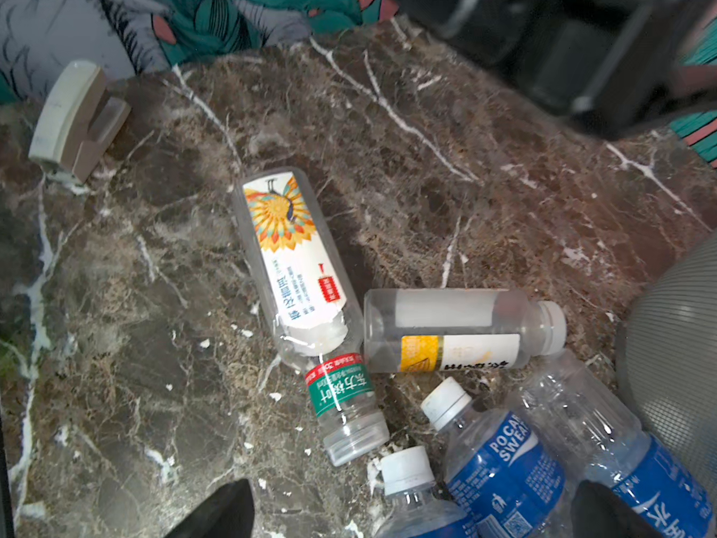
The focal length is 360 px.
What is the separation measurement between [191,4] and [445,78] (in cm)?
31.2

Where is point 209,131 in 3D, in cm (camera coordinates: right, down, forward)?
(-15.0, -13.1, 40.9)

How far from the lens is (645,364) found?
23.8 cm

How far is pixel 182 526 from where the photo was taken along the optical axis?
0.078 meters

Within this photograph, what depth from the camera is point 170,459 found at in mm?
257

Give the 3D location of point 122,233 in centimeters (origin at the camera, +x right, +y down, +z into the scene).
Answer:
(-20.0, -2.7, 34.8)

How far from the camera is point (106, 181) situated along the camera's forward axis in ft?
1.234

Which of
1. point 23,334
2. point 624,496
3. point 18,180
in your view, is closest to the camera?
point 624,496

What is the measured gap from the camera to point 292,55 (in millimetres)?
474

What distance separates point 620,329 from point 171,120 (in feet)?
1.584

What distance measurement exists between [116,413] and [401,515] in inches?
8.31

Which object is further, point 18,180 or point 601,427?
point 18,180

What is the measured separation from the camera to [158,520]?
239 millimetres

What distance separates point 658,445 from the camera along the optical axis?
191 mm

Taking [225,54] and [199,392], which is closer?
[199,392]

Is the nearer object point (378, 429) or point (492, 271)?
point (378, 429)

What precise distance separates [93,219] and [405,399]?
12.15 inches

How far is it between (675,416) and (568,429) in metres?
0.084

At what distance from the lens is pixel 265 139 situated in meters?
0.404

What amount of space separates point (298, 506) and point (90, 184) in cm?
32.9

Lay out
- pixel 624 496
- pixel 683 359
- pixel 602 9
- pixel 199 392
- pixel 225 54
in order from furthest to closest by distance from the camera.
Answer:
1. pixel 225 54
2. pixel 199 392
3. pixel 683 359
4. pixel 624 496
5. pixel 602 9

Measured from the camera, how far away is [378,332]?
241 millimetres

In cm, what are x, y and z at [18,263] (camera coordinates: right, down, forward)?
(-27.0, -0.2, 33.4)
